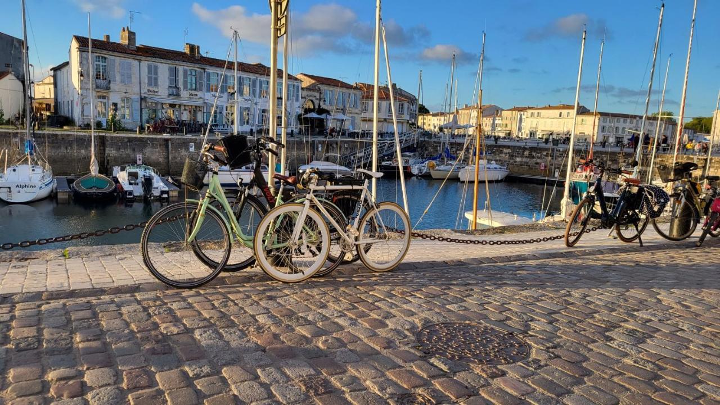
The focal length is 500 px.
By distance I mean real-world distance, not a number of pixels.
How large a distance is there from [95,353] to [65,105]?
50.9m

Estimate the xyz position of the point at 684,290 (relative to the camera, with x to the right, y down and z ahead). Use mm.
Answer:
(3637, 982, 5590)

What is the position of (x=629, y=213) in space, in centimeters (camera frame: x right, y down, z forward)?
(446, 18, 827)

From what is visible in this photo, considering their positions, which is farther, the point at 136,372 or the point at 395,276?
the point at 395,276

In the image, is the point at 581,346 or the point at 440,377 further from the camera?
the point at 581,346

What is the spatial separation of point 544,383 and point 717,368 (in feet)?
4.60

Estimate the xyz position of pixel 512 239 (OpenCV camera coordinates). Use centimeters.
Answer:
(268, 65, 878)

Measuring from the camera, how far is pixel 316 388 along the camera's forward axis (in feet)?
9.55

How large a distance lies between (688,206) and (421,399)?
27.1ft

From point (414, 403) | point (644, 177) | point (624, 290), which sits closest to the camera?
point (414, 403)

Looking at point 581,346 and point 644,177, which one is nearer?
point 581,346

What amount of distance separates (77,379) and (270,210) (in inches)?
93.7

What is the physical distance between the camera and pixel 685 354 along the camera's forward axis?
374 cm

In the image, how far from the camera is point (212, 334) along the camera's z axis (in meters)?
3.62

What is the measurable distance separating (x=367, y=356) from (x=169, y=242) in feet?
9.08

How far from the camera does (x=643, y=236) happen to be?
9.55 m

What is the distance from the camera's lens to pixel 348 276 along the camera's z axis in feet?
18.0

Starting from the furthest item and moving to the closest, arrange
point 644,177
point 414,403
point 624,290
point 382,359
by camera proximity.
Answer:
point 644,177 > point 624,290 > point 382,359 > point 414,403

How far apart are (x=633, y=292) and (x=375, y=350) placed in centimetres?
340

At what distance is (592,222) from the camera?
10.3 m

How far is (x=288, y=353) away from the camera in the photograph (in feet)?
11.1

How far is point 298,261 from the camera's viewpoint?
5418 mm

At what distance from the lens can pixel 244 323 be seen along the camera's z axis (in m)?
3.87
